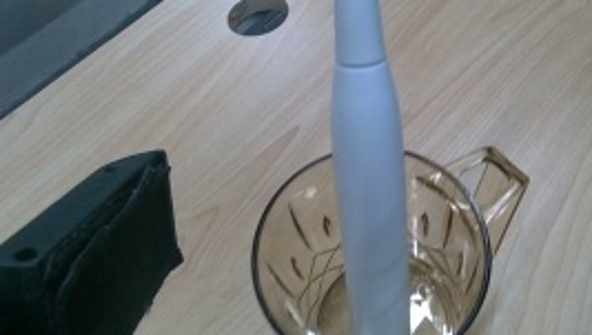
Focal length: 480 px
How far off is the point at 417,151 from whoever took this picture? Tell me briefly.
About 11.2 inches.
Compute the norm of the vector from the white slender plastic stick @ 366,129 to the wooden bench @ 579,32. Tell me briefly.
I get 9.9 inches.
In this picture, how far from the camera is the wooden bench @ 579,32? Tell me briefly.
The wooden bench @ 579,32 sits about 12.1 inches away.
